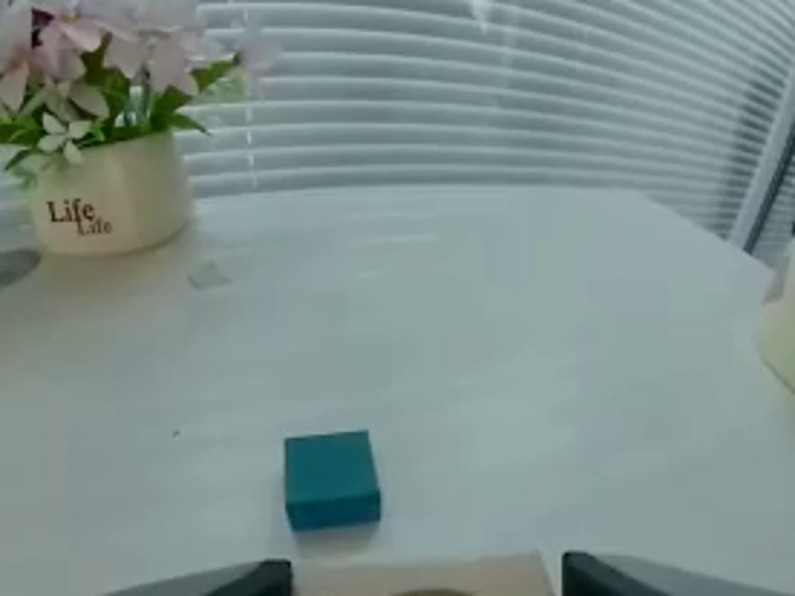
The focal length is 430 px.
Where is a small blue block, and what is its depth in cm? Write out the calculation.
Position in the image: (332, 482)
Endpoints: (285, 487), (377, 475)
Span in the image = √((377 - 285)² + (487 - 475)²) = 93 px
True span ≈ 3.0 cm
Depth = focal length · true span / span in the image = 430 · 3.0 / 93 = 13.9 cm
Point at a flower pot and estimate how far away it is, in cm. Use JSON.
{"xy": [96, 122], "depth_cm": 20.1}
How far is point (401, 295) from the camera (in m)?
0.260
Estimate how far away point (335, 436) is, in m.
0.151
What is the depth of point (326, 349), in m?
0.211
